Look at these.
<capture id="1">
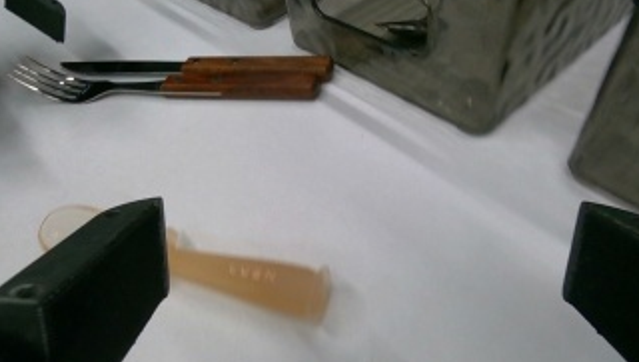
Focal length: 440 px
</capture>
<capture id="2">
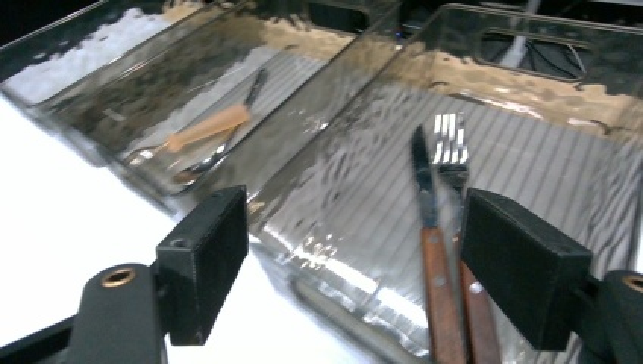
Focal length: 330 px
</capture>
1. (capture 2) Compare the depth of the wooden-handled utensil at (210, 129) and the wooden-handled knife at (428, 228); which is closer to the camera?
wooden-handled knife
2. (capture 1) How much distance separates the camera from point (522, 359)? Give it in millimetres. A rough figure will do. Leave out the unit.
141
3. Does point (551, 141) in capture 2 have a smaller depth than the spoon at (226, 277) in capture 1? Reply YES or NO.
NO
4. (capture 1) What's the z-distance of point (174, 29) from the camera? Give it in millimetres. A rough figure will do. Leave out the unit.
332
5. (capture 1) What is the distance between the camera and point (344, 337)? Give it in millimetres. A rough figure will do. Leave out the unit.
154
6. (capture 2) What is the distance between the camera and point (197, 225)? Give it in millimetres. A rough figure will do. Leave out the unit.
75
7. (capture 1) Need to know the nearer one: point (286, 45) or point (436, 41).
point (436, 41)
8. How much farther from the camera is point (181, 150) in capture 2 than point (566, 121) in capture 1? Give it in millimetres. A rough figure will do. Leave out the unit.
105
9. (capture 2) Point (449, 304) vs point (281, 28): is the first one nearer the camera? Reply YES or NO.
YES
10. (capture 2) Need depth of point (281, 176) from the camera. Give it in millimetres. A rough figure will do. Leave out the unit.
182
